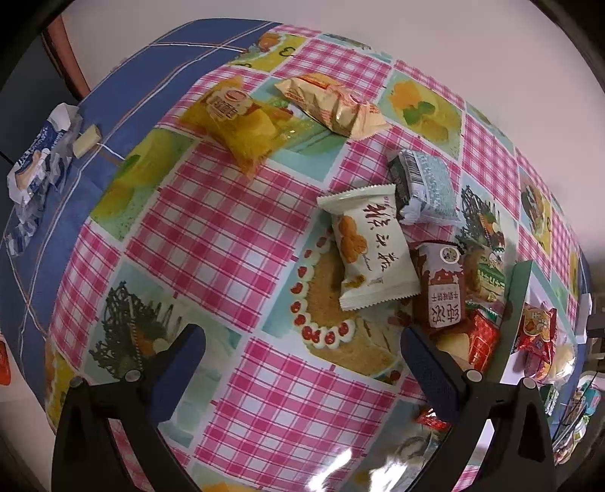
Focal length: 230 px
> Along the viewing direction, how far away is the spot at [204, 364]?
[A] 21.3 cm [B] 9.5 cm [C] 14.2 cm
C
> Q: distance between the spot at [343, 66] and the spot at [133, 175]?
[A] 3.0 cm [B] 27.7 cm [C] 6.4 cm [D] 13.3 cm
B
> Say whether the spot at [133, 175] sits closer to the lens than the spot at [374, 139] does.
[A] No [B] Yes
B
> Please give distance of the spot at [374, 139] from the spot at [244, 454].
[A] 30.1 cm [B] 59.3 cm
A
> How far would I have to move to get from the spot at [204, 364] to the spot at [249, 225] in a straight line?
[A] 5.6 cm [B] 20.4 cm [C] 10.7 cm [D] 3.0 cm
C
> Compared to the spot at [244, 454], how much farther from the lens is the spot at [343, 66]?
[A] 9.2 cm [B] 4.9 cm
A
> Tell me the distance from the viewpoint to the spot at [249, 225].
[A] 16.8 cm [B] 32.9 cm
A
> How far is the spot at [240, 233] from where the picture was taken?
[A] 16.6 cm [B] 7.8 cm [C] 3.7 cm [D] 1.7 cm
A
